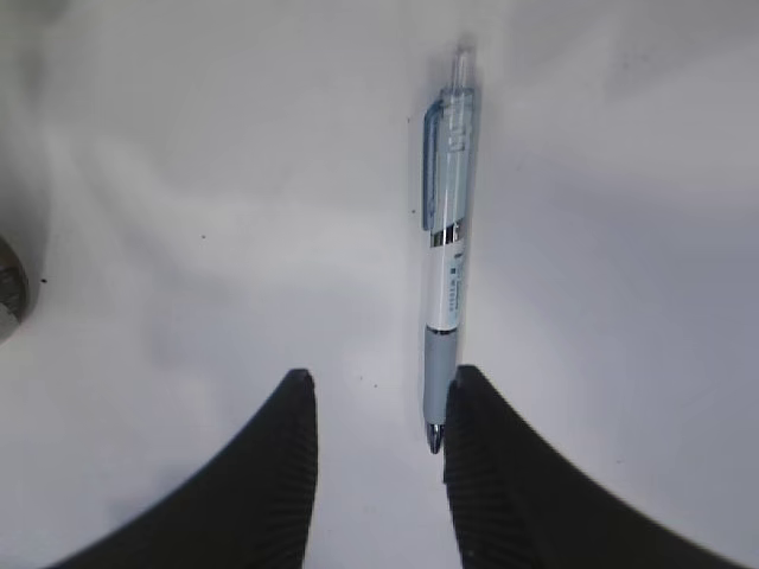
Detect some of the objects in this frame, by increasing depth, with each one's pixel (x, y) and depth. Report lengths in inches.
- light blue pen: [450, 120]; 7.3 in
- dark round metal object: [14, 291]; 9.7 in

